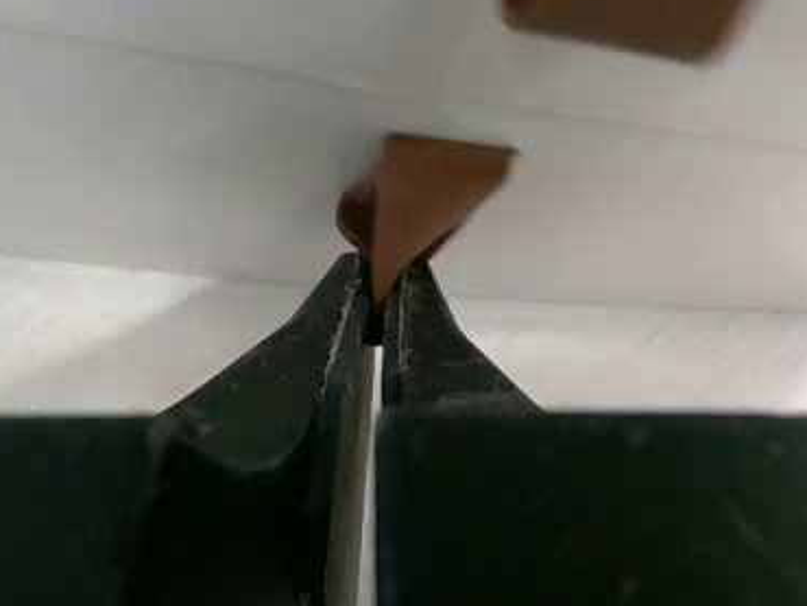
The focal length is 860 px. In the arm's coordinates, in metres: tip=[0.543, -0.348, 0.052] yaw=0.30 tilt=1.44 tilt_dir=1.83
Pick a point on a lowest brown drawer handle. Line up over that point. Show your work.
Lowest brown drawer handle: at (428, 197)
Spot straight below the gripper: (384, 279)
Gap right in the picture ≈ -0.001 m
Gap up in the picture ≈ 0.001 m
Picture right, in the arm's axes = (cos(yaw), sin(yaw)) = (cos(0.30), sin(0.30)) = (0.955, 0.296)
Picture up, in the arm's axes = (-sin(yaw), cos(yaw)) = (-0.296, 0.955)
Move = gap right × picture right + gap up × picture up = -0.001 × (0.955, 0.296) + 0.001 × (-0.296, 0.955) = (-0.001, 0.001) m
Target = tip + move = (0.543, -0.348) + (-0.001, 0.001) = (0.542, -0.347) m
Length of the move = √((-0.001)² + 0.001²) = 0.001 m
Lined up before moving (within 0.02 m)? 0.001 < 0.02, so yes
